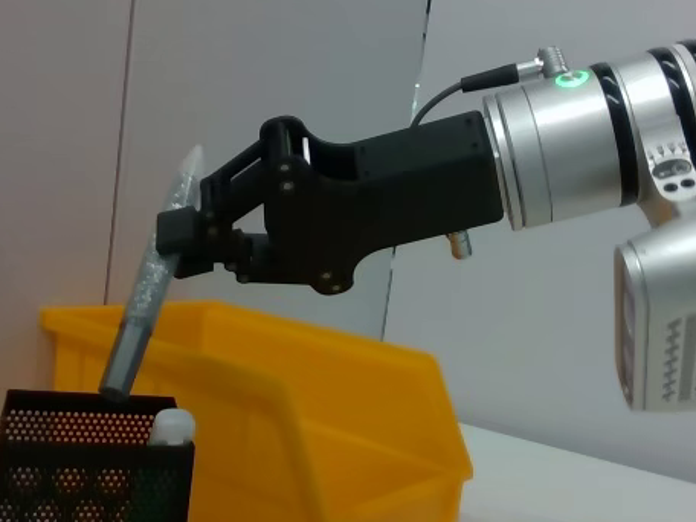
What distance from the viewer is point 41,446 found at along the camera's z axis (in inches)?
12.93

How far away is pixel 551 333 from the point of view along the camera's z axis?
0.875 metres

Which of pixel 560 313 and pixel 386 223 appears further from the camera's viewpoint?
pixel 560 313

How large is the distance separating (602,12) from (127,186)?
1.567 feet

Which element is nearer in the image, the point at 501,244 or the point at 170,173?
the point at 170,173

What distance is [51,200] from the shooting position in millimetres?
525

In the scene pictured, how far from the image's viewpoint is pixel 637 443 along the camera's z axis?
84.8cm

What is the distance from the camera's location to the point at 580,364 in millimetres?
865

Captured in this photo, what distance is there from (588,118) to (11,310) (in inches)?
12.94

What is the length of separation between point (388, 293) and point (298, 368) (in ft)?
1.196

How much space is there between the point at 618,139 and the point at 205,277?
376 mm

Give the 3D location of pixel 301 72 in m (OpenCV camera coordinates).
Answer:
(-0.036, -0.147, 0.731)

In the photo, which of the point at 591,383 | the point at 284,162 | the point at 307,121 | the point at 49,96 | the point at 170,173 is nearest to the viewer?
the point at 284,162

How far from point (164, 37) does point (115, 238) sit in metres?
0.130

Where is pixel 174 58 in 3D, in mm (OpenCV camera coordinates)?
(-111, -129, 598)

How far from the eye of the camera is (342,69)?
78.9 cm

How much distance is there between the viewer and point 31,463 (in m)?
0.328

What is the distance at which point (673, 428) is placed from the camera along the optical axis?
2.737ft

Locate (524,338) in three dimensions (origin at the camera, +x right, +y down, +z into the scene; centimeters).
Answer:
(16.7, 7.3, 88.6)

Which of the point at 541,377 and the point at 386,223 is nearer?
the point at 386,223

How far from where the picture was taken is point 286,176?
356 mm

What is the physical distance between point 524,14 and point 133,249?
462 millimetres

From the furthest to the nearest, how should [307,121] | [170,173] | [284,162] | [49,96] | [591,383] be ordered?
[591,383]
[307,121]
[170,173]
[49,96]
[284,162]
